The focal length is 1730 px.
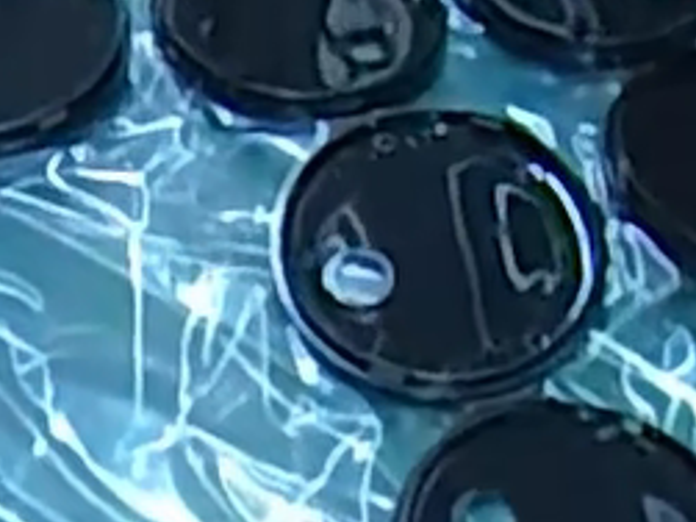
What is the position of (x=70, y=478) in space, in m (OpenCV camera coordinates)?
(-0.062, 0.049, 0.388)

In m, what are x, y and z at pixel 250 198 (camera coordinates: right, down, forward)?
(-0.024, -0.015, 0.427)

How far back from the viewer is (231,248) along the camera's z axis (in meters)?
0.42

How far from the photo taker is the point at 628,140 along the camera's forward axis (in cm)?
44.7

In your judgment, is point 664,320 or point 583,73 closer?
point 664,320

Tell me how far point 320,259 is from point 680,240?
87mm

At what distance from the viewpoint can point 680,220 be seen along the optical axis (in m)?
0.42

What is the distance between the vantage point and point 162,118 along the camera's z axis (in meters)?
0.44

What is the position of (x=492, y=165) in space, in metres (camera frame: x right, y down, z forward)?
(0.036, -0.024, 0.434)

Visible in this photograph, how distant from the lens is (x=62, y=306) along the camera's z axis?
1.361 feet

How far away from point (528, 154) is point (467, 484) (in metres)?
0.09

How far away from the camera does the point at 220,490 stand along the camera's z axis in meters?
0.39

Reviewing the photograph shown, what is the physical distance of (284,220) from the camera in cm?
42.4

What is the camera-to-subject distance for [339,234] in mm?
417

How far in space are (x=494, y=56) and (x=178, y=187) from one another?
9.8 cm

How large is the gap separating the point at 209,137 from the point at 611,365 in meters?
0.11

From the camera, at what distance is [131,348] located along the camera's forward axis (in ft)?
1.33

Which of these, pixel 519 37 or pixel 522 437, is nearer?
pixel 522 437

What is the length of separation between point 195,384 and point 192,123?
7.4 centimetres

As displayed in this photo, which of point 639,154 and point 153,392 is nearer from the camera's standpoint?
point 153,392

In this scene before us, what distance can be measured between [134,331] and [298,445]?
0.160 ft
